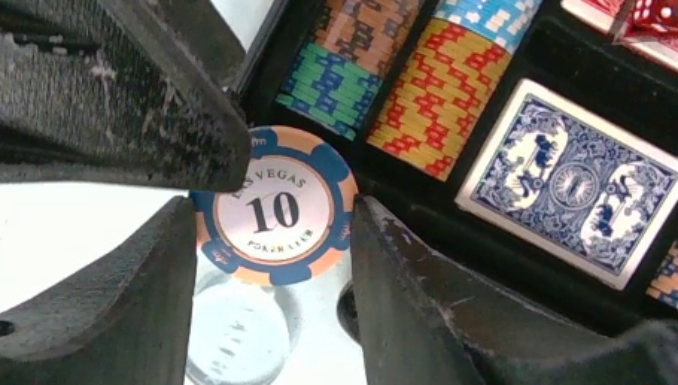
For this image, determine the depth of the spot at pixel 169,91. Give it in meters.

0.102

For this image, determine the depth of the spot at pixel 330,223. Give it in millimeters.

150

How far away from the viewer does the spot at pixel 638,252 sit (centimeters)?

31.4

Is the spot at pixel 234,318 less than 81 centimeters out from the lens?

Yes.

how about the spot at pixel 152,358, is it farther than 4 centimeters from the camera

Yes.

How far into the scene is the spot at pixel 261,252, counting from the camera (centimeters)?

15.2

